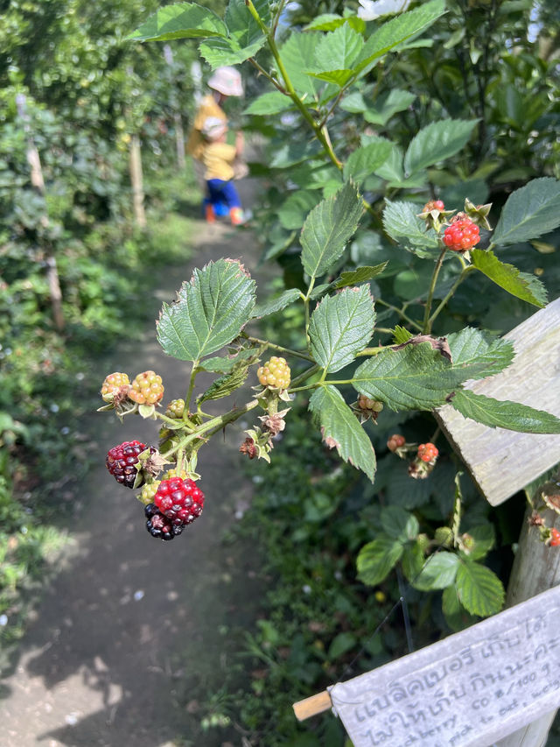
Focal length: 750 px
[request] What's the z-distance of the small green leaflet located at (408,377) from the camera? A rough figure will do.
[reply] 36 centimetres, roughly.
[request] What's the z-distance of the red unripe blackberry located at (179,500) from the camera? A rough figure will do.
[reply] 34 centimetres, roughly.
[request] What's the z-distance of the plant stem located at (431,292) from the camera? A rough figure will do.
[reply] 41 centimetres, roughly.
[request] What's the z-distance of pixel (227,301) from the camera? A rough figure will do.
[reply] 39 centimetres, roughly.
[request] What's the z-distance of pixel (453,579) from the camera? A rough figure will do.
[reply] 54 centimetres, roughly.
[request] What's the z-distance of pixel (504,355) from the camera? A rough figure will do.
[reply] 38 centimetres, roughly.
